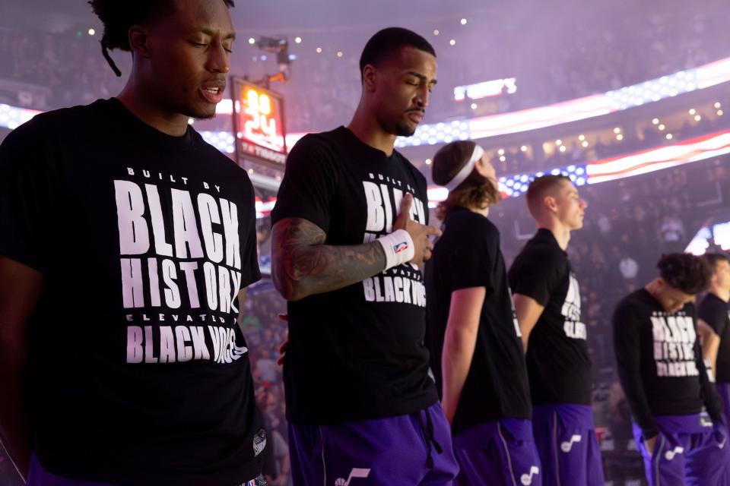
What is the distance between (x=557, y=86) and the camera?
2569 cm

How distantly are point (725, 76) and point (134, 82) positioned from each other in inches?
881

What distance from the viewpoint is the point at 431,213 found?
22.7 meters

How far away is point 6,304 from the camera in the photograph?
4.59 ft

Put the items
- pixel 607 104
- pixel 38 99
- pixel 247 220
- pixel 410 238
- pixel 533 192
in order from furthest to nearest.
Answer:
1. pixel 607 104
2. pixel 38 99
3. pixel 533 192
4. pixel 410 238
5. pixel 247 220

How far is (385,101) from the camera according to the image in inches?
101

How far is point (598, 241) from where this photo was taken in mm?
20062

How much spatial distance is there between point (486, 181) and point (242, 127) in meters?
8.81

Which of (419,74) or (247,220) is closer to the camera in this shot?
(247,220)

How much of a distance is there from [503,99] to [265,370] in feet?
52.7

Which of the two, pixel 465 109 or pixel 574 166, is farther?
pixel 465 109

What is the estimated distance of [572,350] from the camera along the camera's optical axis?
3961 mm

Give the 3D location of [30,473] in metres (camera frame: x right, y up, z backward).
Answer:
(-0.64, -0.44, -1.40)

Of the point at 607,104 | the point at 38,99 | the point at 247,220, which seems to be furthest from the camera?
the point at 607,104

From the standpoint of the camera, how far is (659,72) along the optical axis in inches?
907

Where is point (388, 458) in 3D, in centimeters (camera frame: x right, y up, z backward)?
(7, -62, -211)

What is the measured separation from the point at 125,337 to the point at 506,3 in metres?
28.0

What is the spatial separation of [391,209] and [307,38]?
27.7 meters

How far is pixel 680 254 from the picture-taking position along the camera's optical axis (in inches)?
213

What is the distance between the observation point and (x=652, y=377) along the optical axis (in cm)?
519

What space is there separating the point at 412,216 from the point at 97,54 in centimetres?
2301

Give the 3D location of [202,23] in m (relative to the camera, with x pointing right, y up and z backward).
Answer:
(-0.38, 0.51, -1.71)

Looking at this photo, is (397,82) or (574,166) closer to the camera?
(397,82)
